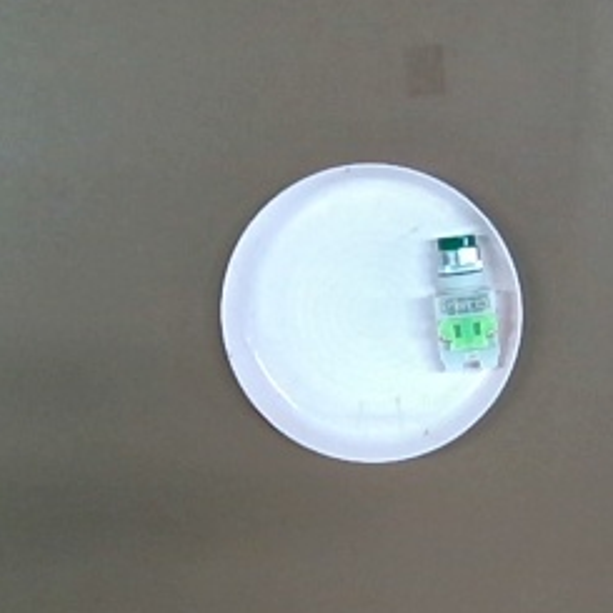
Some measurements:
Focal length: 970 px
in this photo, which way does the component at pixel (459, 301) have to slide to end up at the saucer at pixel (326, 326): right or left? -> left
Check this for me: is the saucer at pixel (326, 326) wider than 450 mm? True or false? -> false
